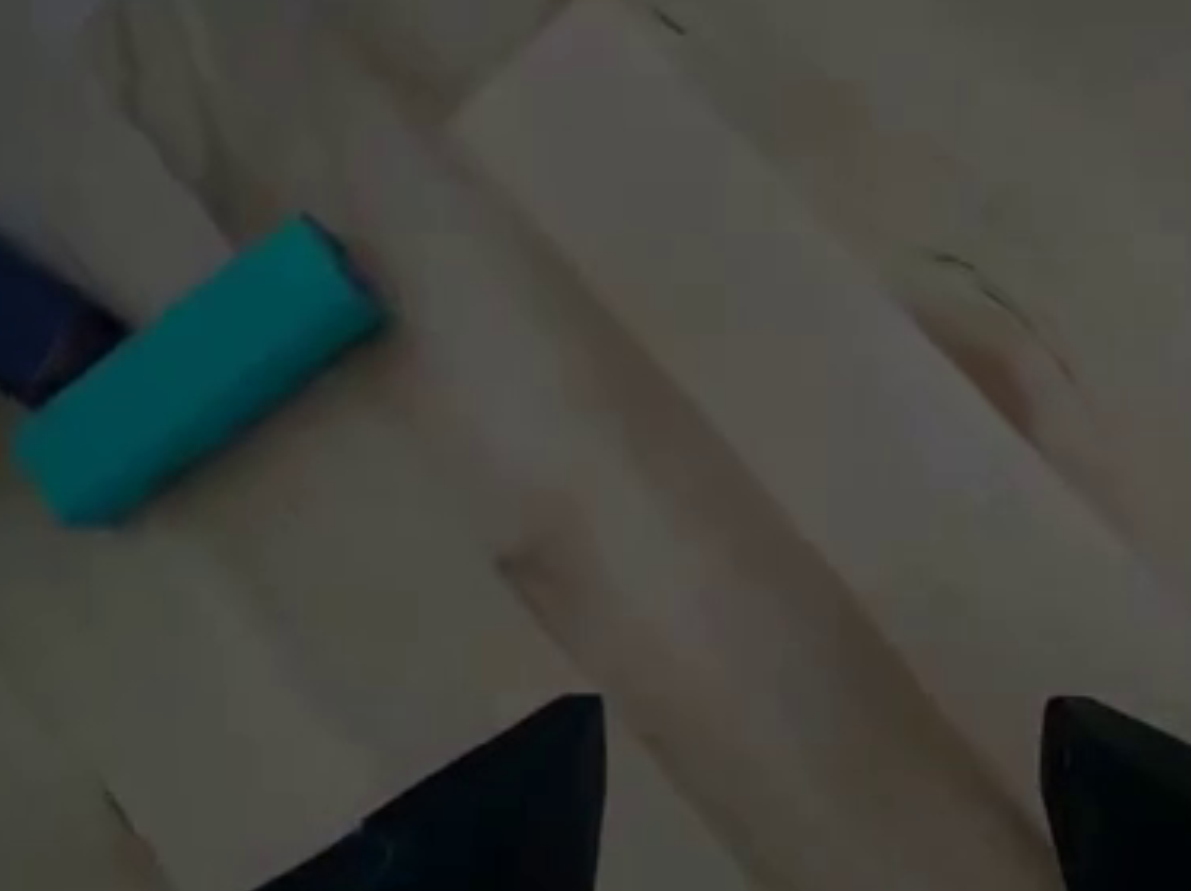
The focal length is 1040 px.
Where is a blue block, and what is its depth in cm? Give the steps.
Pixel: (282, 311)
Opposite edges: (39, 491), (347, 264)
Span in pixels = sqrt((347 - 39)^2 + (491 - 264)^2) = 383 px
Physical span ≈ 7.7 cm
Depth = focal length * physical span / span in pixels = 1040 * 7.7 / 383 = 20.9 cm
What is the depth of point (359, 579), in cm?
20.9
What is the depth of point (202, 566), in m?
0.21
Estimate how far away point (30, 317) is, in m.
0.21
